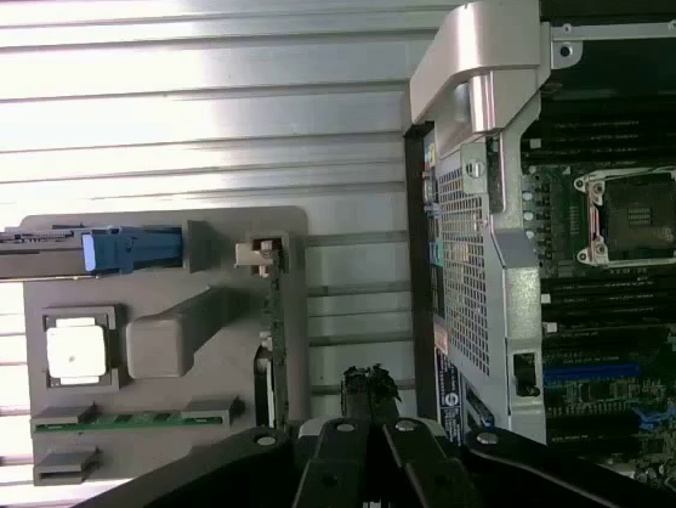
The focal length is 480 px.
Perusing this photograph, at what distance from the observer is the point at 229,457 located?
0.311 ft

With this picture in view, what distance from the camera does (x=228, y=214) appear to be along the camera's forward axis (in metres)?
0.375

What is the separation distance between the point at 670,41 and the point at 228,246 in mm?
304

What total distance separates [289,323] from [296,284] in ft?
0.103

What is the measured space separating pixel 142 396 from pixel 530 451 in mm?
346

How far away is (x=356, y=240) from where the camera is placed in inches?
14.83

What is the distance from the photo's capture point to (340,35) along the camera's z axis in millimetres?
370

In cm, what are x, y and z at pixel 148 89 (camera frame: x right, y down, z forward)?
(-14.8, -12.9, 37.1)

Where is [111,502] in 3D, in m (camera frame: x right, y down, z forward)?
(-0.037, 0.041, 0.079)

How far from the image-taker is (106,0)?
36.8 centimetres

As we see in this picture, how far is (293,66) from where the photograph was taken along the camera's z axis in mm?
371

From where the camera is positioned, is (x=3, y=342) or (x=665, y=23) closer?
(x=665, y=23)

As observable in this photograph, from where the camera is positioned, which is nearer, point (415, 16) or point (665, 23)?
point (665, 23)

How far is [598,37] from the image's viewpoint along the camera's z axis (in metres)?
0.211

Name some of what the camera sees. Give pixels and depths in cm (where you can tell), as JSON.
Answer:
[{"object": "CPU chip", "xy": [78, 349], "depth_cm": 33.4}, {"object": "computer case", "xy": [479, 191]}, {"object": "gpu", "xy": [278, 325]}]

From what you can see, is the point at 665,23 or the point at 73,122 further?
the point at 73,122

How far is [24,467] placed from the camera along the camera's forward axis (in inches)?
14.95

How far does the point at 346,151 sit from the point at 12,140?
262mm
